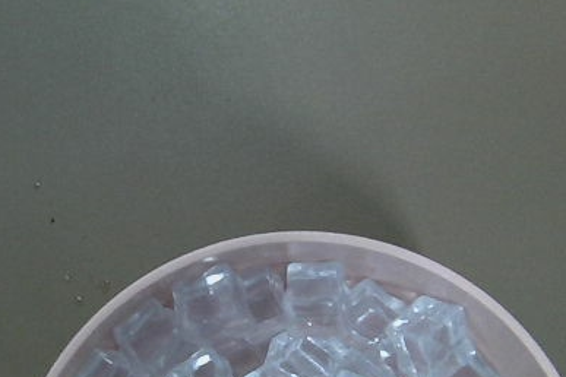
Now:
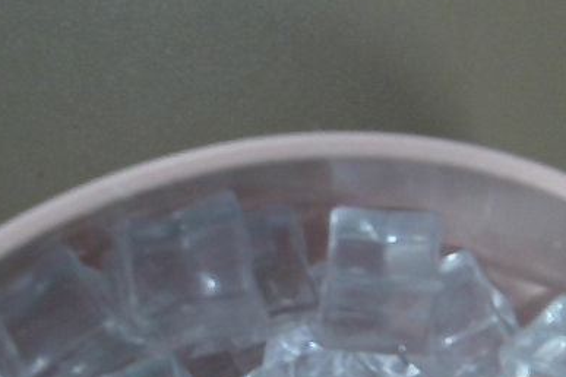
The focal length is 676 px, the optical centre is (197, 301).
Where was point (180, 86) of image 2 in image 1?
[215, 203]
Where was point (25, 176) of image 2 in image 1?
[132, 266]
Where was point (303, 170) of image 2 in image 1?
[251, 251]
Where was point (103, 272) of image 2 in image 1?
[172, 309]
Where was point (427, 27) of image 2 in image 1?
[361, 146]
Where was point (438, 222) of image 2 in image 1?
[339, 266]
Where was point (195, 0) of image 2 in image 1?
[218, 154]
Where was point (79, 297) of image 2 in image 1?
[162, 323]
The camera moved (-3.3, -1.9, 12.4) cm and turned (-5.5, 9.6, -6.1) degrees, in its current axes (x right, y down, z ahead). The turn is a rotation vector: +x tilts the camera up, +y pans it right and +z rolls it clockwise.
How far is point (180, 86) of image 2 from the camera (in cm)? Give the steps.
In image 1: (215, 203)
Lens distortion: small
Without the rotation = (215, 203) rotated by (5.5, -9.6, 6.1) degrees = (115, 131)
Parallax in x = 115 - 180 = -65 px
Pixels from centre = 115 - 197 = -82 px
Depth = (focal length · move right - pixels from centre · move ahead) / parallax = (676 · (-3.3) - (-82) · 12.4) / (-65) = (-2230.8 - (-1016.8)) / (-65) = -1214 / (-65) = 18.7 cm
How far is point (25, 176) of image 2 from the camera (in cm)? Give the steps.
In image 1: (132, 266)
Lens distortion: small
Without the rotation = (132, 266) rotated by (5.5, -9.6, 6.1) degrees = (21, 185)
Parallax in y = 185 - 176 = 9 px, too small to triangulate
Depth by eye ≈ 18.6 cm
